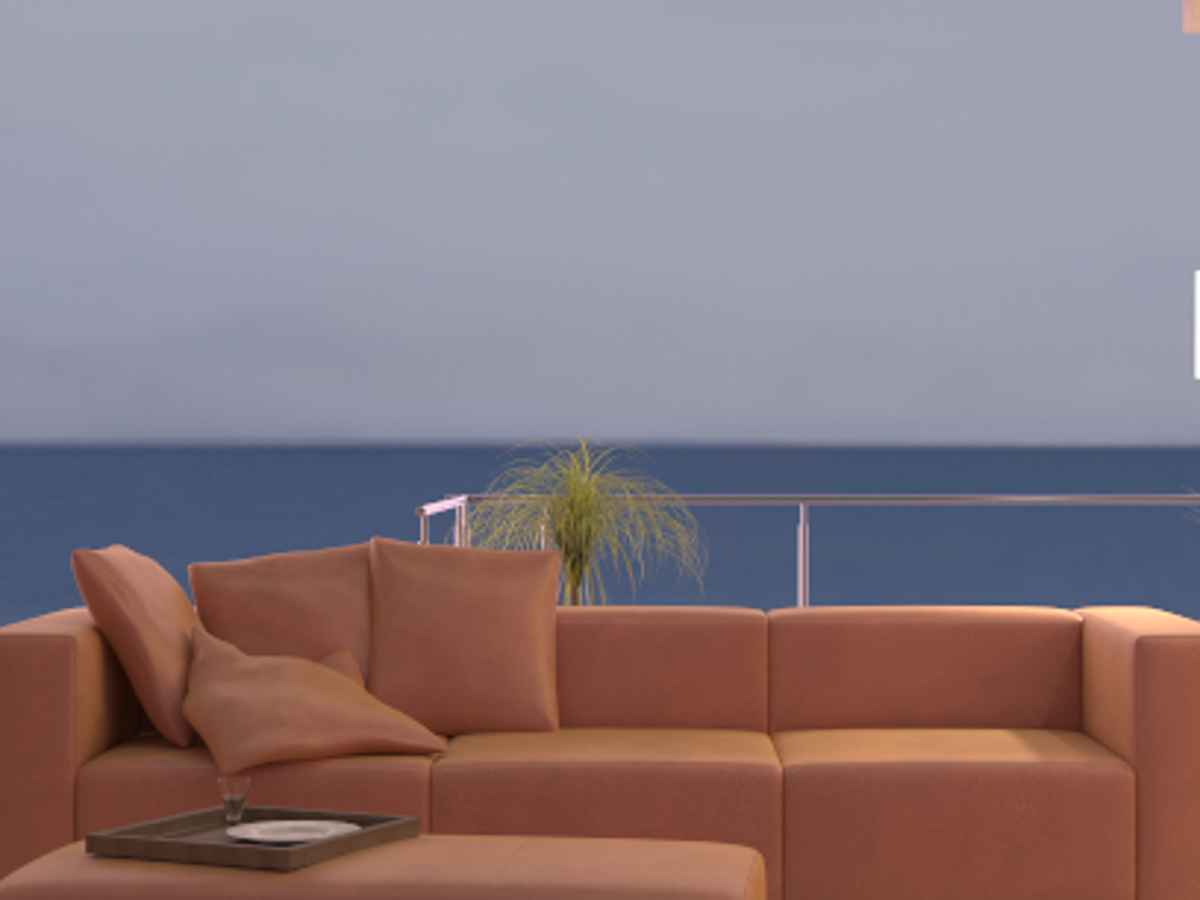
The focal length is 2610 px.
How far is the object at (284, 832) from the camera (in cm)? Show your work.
Edges: (224, 832), (357, 832)
Actual size ≈ 23.9 cm
Apparent size = 357 − 224 = 133 px
Depth = focal length × actual size ÷ apparent size = 2610 × 23.9 ÷ 133 = 469.0 cm
